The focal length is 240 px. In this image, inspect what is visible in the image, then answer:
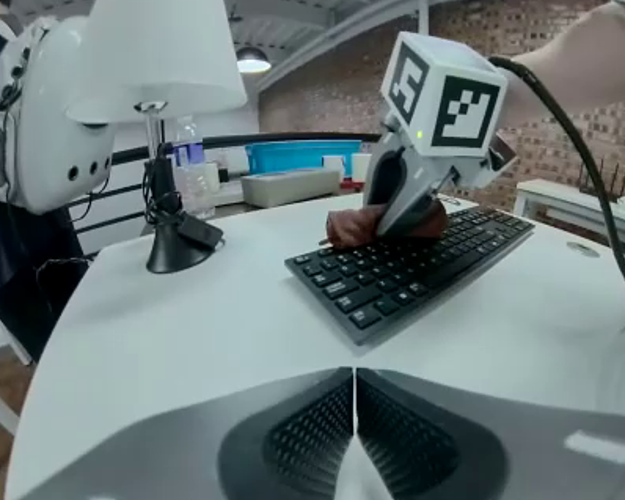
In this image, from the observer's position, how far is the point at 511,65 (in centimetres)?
12.1

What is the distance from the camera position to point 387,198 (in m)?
0.272

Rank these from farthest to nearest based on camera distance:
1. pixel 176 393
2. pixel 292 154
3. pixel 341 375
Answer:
pixel 292 154 > pixel 176 393 > pixel 341 375

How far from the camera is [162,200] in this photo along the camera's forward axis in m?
0.281

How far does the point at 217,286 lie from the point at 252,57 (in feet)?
10.868

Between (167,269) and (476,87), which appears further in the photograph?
(167,269)

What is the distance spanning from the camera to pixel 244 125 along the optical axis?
5.724 metres

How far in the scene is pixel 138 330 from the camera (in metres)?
0.191

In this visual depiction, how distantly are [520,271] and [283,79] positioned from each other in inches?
221.74

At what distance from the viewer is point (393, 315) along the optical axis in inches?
6.59

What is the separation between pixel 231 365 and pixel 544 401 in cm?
21.0

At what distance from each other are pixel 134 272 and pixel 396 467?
35.8 cm

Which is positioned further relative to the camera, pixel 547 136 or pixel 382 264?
pixel 547 136

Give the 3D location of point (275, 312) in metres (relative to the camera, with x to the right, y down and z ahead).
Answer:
(-0.033, 0.054, 0.207)

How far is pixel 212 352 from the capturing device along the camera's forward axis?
0.168 m

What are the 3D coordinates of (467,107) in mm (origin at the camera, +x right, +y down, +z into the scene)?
(103, -100, 128)

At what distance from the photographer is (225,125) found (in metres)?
5.463
